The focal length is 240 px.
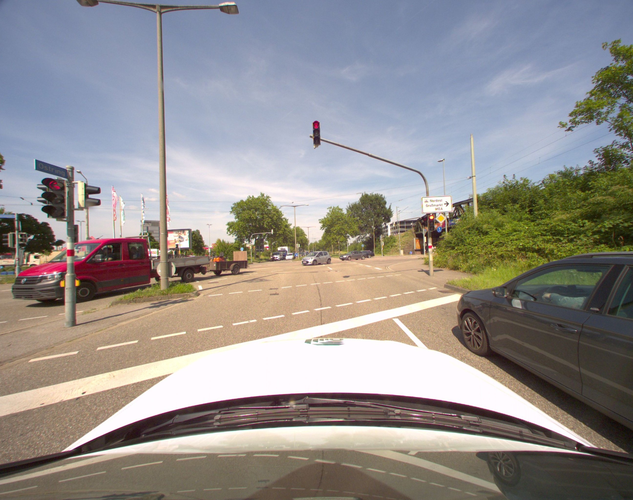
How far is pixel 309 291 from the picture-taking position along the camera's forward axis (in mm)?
8769

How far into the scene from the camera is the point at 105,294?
8873 millimetres

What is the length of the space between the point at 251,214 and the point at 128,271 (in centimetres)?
3642

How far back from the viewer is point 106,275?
8.86m

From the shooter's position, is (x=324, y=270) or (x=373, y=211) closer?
(x=324, y=270)

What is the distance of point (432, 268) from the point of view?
53.1ft

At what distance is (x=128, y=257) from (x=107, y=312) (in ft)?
14.3

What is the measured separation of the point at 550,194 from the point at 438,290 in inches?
550

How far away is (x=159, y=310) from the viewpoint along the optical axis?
641cm

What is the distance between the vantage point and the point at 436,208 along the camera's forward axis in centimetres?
1213

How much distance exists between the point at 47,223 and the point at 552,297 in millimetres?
57351

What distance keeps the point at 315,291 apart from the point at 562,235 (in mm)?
10512

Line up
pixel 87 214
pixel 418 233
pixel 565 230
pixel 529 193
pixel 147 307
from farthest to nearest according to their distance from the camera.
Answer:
pixel 418 233 > pixel 87 214 > pixel 529 193 > pixel 565 230 > pixel 147 307

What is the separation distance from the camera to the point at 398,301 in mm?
6716

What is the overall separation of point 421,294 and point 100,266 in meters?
11.5

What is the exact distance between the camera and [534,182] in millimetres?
17880

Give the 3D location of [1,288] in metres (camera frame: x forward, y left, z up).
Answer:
(13.55, 18.28, -2.25)

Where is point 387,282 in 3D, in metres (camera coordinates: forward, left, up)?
(10.61, -2.98, -1.49)

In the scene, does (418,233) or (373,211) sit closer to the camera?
(418,233)

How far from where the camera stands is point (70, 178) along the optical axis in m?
5.23

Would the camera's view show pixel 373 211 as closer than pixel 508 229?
No

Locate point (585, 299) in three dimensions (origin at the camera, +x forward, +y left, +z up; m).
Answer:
(2.01, -2.24, -0.43)

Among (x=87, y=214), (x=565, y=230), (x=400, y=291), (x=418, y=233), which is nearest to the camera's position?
(x=400, y=291)
